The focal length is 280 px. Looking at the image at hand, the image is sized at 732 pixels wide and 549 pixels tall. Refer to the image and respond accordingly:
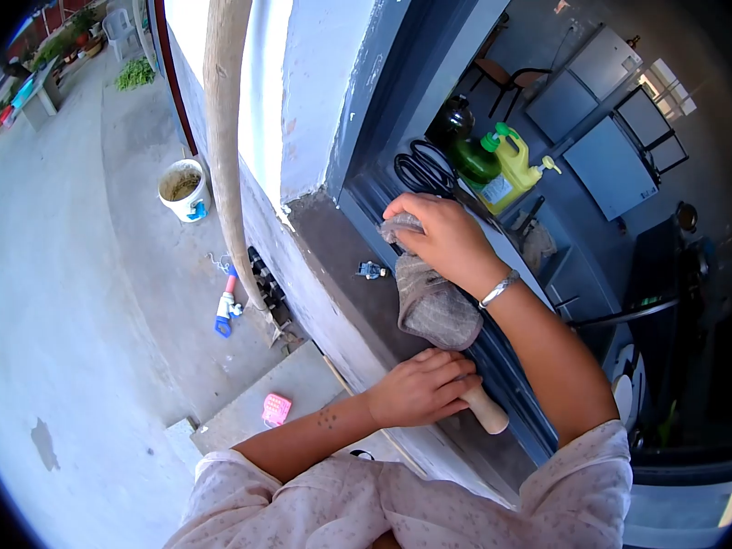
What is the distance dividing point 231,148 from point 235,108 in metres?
0.051

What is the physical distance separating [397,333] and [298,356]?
90.9 centimetres

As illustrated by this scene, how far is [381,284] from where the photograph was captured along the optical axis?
0.379 metres

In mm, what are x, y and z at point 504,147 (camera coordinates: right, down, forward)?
(313, -290, 540)

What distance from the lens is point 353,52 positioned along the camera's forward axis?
0.189m

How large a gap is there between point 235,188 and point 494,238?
38.9 centimetres

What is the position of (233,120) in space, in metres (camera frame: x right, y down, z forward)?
(-0.130, -0.148, 0.223)

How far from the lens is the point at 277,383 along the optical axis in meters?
1.091

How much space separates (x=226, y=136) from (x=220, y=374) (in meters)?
1.243

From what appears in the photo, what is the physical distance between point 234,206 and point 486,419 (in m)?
0.454

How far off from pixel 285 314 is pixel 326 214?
103.4 centimetres

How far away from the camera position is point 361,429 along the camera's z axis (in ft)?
1.054

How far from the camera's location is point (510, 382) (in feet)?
1.133

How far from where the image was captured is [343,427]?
0.318 meters

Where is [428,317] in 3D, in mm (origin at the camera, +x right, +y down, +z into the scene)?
(77, 53, 339)

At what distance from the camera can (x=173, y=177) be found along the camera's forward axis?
123.8 cm

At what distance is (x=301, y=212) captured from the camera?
1.277ft

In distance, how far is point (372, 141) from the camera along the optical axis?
0.336 metres
